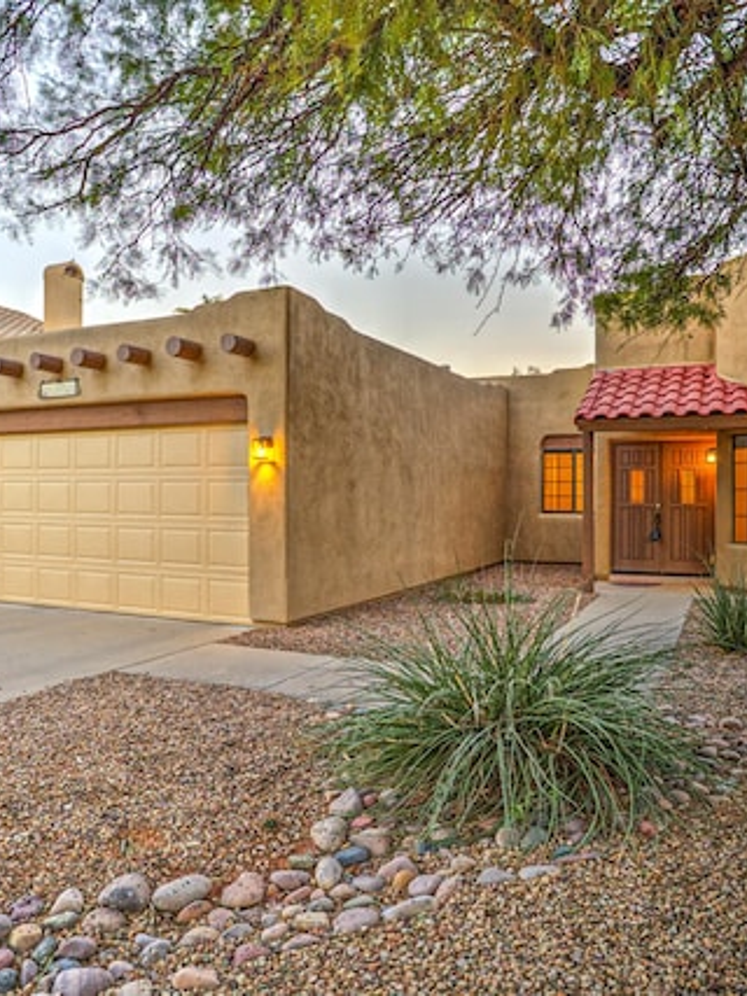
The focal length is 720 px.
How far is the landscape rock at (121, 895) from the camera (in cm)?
253.7
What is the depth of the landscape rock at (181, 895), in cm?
254.5
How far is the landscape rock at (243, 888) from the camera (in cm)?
256.2
